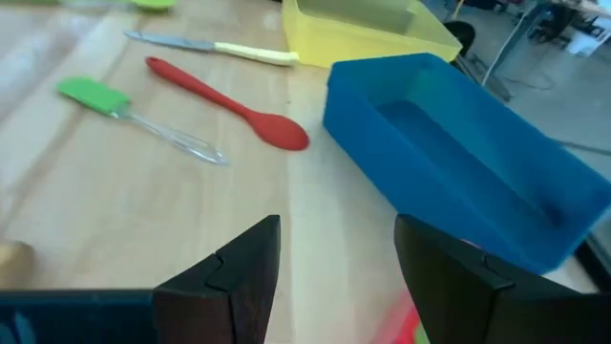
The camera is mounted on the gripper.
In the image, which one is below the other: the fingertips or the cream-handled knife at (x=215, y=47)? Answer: the fingertips
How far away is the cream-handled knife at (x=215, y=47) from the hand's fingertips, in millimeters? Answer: approximately 360 mm
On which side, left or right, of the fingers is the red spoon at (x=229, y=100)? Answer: left
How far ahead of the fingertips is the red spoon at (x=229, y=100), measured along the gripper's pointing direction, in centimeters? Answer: approximately 24.2 cm
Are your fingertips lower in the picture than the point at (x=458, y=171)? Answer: yes
